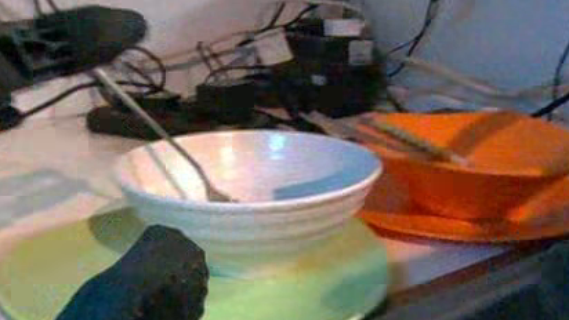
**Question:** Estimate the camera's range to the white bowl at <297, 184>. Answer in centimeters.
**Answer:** 40.1

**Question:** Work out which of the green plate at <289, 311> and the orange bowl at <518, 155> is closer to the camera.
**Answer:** green plate

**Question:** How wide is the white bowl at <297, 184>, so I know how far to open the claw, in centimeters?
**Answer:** 12.9

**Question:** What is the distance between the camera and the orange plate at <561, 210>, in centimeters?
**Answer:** 42.5

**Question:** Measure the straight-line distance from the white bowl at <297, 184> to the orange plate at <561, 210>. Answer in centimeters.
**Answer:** 20.2

